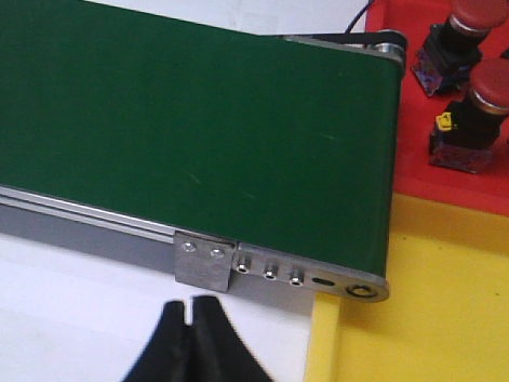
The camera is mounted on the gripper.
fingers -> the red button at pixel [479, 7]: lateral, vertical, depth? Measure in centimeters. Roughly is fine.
Move 19 cm to the right, 6 cm up and 28 cm forward.

